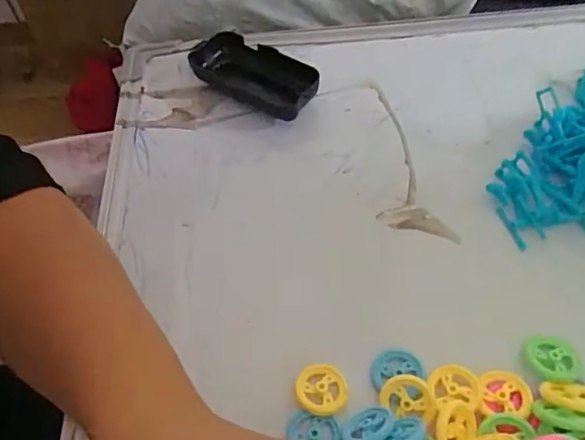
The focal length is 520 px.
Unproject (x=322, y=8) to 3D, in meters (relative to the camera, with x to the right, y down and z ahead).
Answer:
(0.038, -0.275, 0.679)

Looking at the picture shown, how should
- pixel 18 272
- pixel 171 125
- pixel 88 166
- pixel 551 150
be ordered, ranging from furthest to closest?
pixel 88 166
pixel 171 125
pixel 551 150
pixel 18 272

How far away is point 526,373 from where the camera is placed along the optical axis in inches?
11.72

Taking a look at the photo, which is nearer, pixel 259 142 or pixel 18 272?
pixel 18 272

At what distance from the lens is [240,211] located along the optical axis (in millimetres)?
395

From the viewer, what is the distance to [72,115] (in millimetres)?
1229

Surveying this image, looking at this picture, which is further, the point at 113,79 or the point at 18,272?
the point at 113,79

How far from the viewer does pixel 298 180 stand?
0.388 meters

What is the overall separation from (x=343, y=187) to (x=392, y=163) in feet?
0.135

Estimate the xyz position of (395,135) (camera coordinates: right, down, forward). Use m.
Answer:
(0.079, -0.065, 0.404)

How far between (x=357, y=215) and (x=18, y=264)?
233 millimetres

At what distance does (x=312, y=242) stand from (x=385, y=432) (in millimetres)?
175

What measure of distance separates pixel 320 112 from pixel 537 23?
22.3 cm

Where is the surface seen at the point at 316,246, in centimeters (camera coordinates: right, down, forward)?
(1.9, 2.1, 41.4)

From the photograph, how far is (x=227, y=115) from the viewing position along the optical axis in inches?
16.89

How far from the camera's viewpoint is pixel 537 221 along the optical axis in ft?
1.161

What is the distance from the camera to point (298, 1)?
0.675m

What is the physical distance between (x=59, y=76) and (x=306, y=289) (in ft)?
3.322

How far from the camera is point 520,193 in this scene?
0.365 metres

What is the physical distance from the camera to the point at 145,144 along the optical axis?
414mm

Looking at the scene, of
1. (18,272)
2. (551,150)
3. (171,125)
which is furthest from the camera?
(171,125)

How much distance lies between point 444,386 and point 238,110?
0.263 metres
